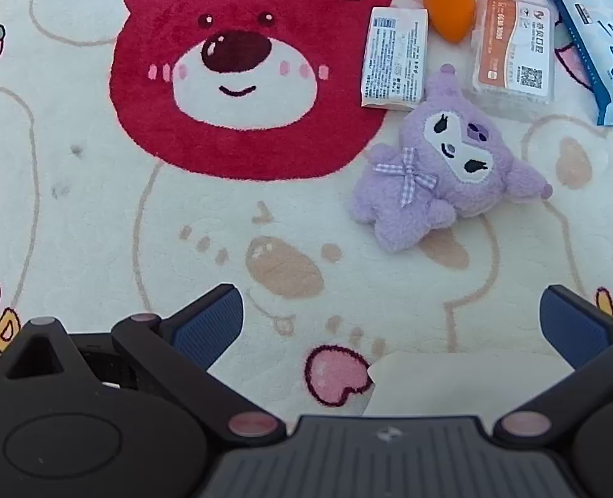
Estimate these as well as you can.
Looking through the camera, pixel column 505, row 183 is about 249 mm away.
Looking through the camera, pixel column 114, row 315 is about 293 mm away.
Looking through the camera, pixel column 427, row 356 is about 259 mm away.
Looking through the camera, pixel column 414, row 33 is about 292 mm away.
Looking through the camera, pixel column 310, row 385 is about 266 mm away.
